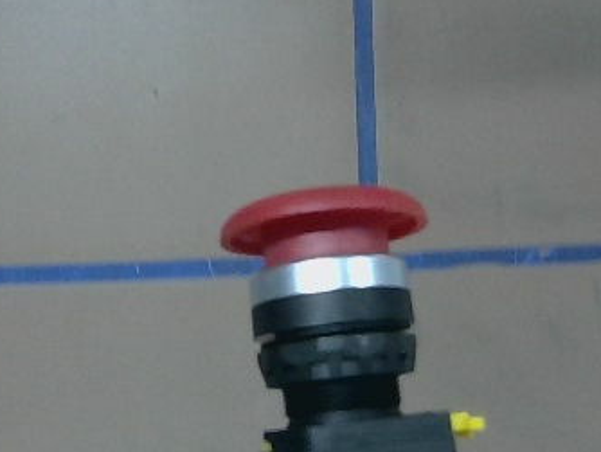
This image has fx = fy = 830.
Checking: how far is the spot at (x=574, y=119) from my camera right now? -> Roughly 17.1 inches.
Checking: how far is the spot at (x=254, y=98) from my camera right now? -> Roughly 17.0 inches.
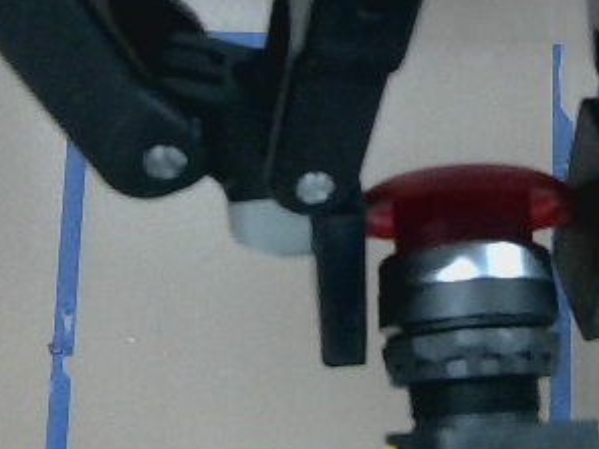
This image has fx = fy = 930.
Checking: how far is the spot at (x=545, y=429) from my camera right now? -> Roughly 5.3 inches.
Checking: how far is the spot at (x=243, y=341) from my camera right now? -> Roughly 18.0 inches.
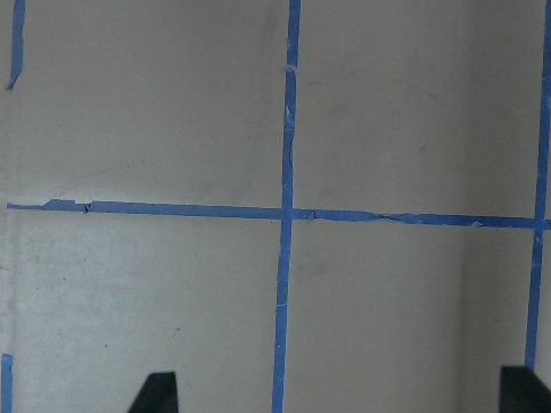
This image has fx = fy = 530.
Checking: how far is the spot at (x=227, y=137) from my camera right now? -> Roughly 18.7 inches.
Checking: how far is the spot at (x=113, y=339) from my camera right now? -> Roughly 19.3 inches.
